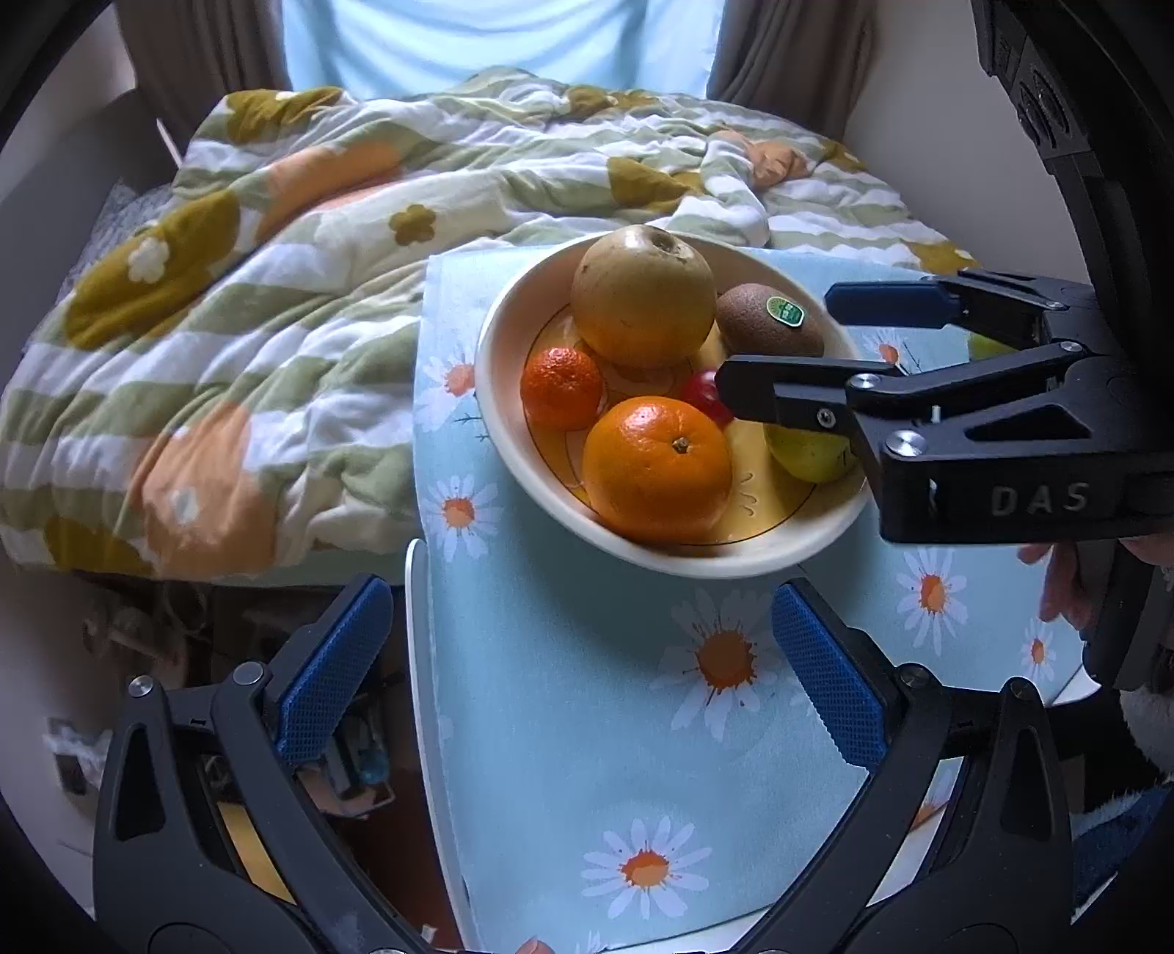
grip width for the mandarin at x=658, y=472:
5 centimetres
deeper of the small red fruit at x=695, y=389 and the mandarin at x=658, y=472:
the small red fruit
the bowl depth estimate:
19 centimetres
